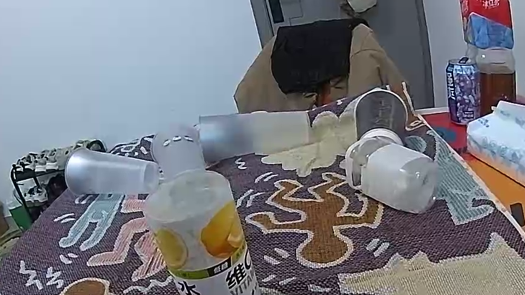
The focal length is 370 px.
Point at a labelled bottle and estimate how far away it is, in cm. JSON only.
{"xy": [192, 216], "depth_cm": 23.0}
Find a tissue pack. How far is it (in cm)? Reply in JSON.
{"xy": [514, 140], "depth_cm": 36.2}
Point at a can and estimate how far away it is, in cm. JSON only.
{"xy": [460, 72], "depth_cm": 50.5}
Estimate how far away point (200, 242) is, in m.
0.236
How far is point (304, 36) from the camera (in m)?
1.093
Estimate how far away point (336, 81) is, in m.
1.055
